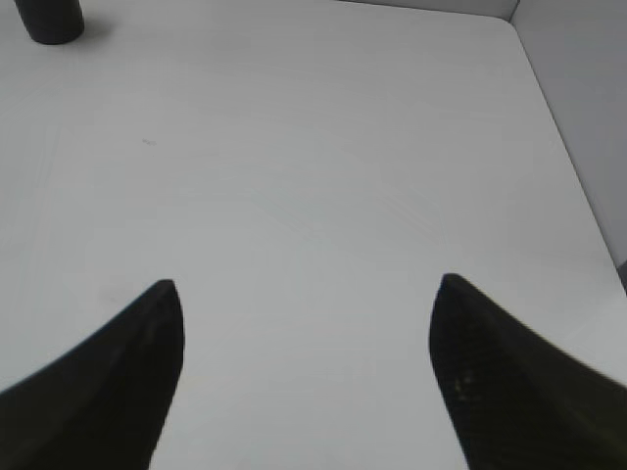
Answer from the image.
Give the 3D distance separating the surface at (x=538, y=286) and the surface at (x=399, y=251).
=> Roughly 108 millimetres.
What's the 3D distance the surface at (x=423, y=64) to the surface at (x=279, y=203)?
=> Roughly 254 millimetres.
Is the surface at (x=549, y=365) less than 180 millimetres away from where the picture was taken?
=> Yes.
In terms of depth, which comes first from the camera: the surface at (x=279, y=203) or the surface at (x=423, y=64)?
=> The surface at (x=279, y=203).
From where this photo was taken, how far away is the surface at (x=538, y=286)?
=> Roughly 370 millimetres.
